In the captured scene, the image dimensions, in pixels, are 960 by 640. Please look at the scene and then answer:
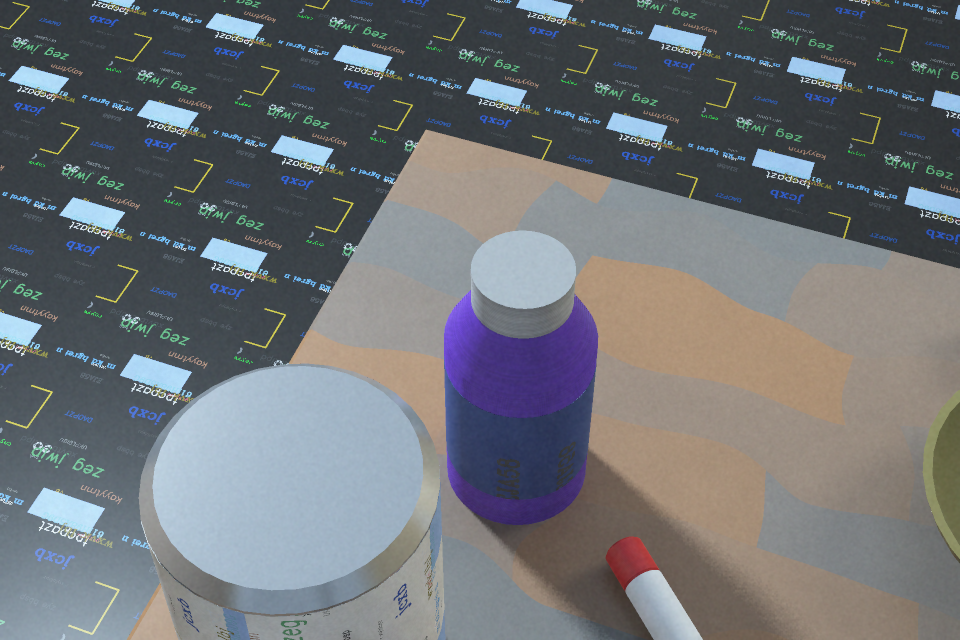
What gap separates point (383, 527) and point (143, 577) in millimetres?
976

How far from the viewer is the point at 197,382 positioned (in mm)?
1415

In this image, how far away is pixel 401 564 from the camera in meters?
0.353

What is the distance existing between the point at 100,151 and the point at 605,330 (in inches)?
46.77

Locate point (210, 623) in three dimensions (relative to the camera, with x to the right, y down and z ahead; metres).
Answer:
(-0.064, 0.073, 0.357)

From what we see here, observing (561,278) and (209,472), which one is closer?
(209,472)

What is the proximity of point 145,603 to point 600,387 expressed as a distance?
838mm

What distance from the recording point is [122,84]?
169.0 centimetres

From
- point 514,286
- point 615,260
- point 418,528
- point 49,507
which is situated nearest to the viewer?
point 418,528

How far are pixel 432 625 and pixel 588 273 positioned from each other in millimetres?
195

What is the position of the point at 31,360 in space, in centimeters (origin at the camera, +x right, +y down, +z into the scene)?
(-43.0, 3.9, 143.2)

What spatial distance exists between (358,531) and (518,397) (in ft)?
0.302

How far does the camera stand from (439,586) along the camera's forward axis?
1.287ft

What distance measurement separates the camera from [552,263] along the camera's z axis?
0.426 m

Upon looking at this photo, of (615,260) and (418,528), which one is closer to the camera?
(418,528)

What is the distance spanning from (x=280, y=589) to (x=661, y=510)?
0.179 meters

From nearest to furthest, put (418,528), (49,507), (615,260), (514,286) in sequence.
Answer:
(418,528), (514,286), (615,260), (49,507)

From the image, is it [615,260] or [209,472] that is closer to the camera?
[209,472]

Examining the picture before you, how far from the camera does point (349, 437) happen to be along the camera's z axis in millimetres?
372

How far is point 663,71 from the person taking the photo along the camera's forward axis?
170.6 centimetres

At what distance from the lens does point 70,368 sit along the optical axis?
56.13 inches

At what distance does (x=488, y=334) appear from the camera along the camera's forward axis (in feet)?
1.406

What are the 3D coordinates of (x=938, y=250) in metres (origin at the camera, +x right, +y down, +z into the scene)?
(0.469, -0.071, 1.527)
